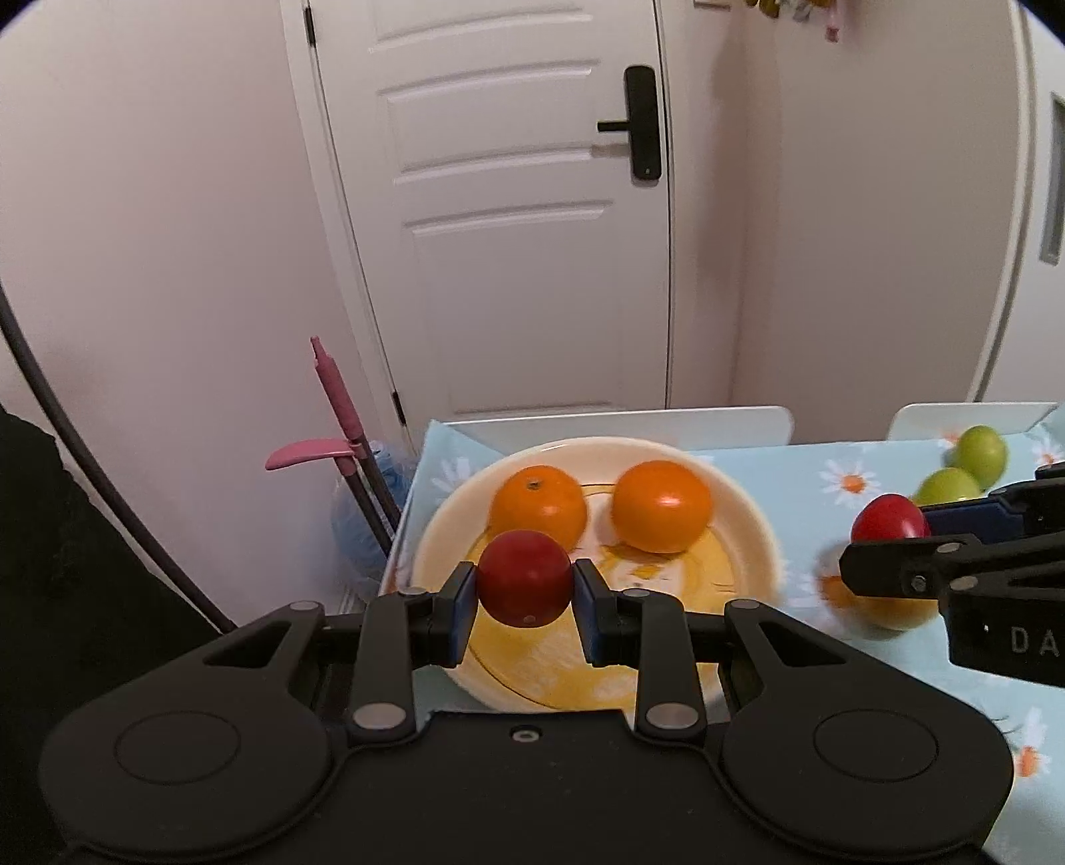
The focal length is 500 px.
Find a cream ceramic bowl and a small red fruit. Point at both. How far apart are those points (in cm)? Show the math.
Cream ceramic bowl: at (597, 464), depth ≈ 33.4 cm
Small red fruit: at (523, 571), depth ≈ 13.9 cm
Offset across the image ≈ 5.7 cm
Depth offset = 33.4 - 13.9 = 19.5 cm
Straight-line distance = sqrt(offset across the image^2 + depth offset^2) = sqrt(5.7^2 + 19.5^2) = 20.3 cm
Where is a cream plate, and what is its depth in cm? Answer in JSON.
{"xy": [512, 668], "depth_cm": 24.1}
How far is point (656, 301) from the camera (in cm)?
116.8
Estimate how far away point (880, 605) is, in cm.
20.6
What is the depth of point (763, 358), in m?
1.06
